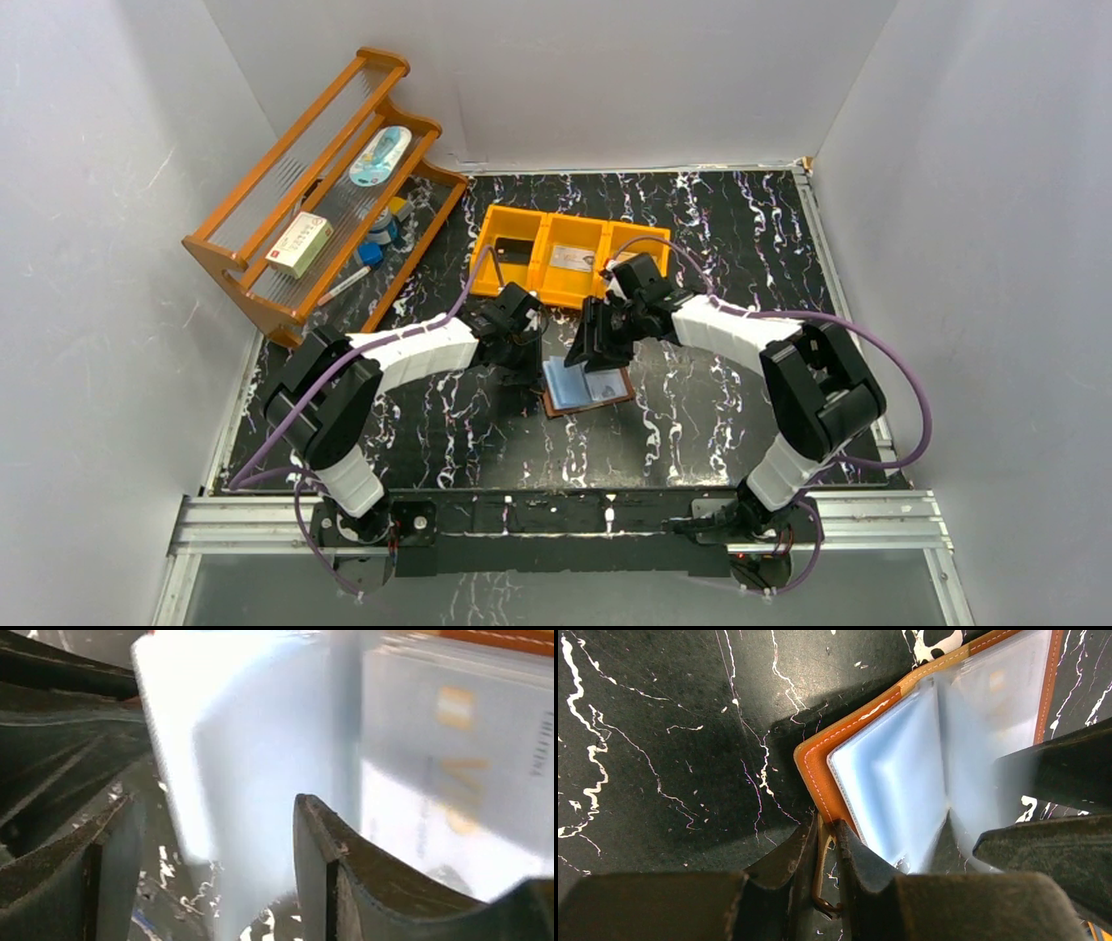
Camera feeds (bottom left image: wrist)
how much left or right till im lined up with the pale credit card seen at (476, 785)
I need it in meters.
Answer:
It's 0.068 m right.
